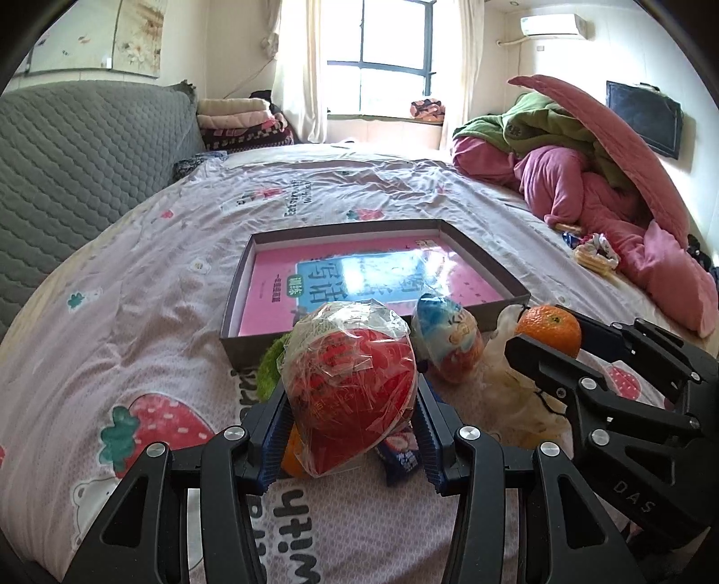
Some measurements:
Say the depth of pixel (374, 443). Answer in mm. About 83 mm
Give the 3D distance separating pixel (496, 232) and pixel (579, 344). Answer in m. About 0.442 m
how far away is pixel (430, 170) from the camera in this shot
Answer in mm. About 831 mm
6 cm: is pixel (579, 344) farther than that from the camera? Yes
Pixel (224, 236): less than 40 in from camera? Yes
